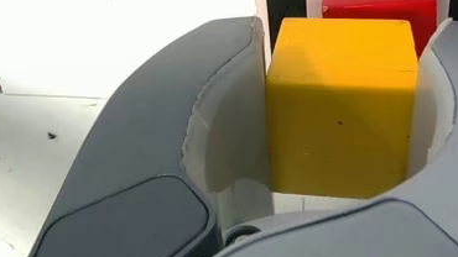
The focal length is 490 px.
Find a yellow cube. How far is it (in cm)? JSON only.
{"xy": [341, 74], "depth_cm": 12.4}
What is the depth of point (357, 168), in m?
0.130
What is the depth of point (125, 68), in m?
0.254
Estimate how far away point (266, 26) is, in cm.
22.7
